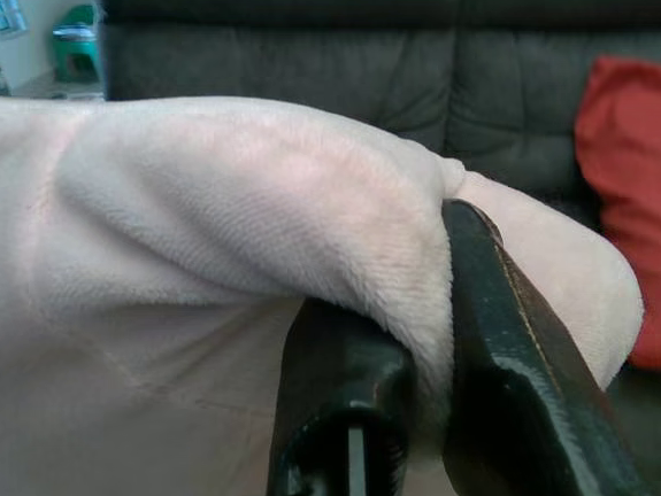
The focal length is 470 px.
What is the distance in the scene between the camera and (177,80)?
846 millimetres

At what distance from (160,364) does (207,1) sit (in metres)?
0.883

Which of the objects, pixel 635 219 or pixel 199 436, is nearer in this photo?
pixel 199 436

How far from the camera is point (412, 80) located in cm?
86.9

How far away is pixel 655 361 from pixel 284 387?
616 millimetres

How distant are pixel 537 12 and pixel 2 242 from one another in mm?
960

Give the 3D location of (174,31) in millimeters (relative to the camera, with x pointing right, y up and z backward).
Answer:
(-291, 404, -843)

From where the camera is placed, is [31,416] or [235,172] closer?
[235,172]

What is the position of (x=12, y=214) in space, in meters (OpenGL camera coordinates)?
(-0.059, 0.006, -0.084)

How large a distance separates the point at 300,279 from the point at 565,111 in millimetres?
955

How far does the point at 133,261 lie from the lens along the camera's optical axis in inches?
2.86

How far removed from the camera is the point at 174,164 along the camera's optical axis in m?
0.066

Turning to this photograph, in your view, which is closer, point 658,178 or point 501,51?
point 658,178

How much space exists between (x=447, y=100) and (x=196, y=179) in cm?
90.5

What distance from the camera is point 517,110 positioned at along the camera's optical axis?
2.872 ft

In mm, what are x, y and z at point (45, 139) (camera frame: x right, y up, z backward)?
(-55, 21, -88)

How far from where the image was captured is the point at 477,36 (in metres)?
0.858

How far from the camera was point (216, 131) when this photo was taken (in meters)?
0.066

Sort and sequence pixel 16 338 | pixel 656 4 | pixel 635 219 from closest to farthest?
1. pixel 16 338
2. pixel 635 219
3. pixel 656 4

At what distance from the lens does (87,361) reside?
89mm

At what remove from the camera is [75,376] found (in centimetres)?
9.2

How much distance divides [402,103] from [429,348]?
877 mm

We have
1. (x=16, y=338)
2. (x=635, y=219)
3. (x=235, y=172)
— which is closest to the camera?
(x=235, y=172)
